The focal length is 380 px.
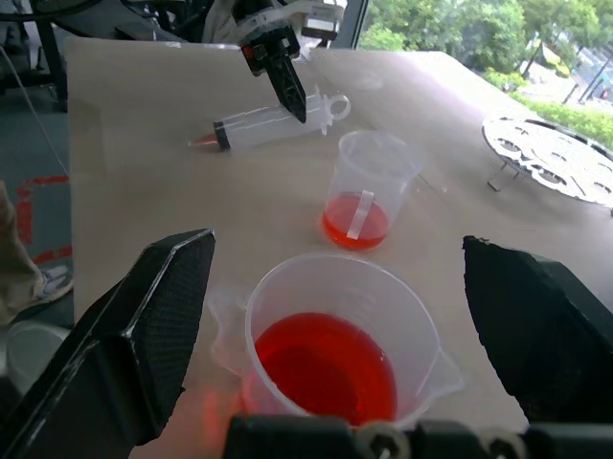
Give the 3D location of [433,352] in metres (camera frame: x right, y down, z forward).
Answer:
(0.068, 0.063, 0.191)

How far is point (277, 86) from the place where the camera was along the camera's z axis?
0.389 metres

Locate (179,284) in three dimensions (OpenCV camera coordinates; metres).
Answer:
(-0.024, 0.011, 0.076)

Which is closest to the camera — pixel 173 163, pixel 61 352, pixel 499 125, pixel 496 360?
pixel 61 352

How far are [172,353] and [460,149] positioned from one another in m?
0.510

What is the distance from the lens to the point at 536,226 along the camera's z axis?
0.409 m

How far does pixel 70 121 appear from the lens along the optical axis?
406 mm

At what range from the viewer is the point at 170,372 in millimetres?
73

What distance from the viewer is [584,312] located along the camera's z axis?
6.3 cm

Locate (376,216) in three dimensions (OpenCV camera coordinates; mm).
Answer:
(64, -9, 312)

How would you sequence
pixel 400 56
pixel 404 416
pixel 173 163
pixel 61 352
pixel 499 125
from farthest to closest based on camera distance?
pixel 400 56 → pixel 499 125 → pixel 173 163 → pixel 404 416 → pixel 61 352

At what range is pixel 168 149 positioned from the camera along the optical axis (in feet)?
1.310

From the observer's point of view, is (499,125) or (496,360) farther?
(499,125)

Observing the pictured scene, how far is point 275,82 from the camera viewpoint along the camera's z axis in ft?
1.271

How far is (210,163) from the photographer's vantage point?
39.3cm

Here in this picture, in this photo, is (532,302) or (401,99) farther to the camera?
(401,99)

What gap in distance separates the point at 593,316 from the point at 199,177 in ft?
1.149

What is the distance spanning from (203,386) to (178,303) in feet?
0.574

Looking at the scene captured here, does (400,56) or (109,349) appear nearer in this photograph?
(109,349)

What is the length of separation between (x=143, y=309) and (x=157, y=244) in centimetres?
2.0

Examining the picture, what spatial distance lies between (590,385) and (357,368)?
171 millimetres

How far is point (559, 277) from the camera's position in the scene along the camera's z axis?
2.79 inches

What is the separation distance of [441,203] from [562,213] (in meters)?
0.150
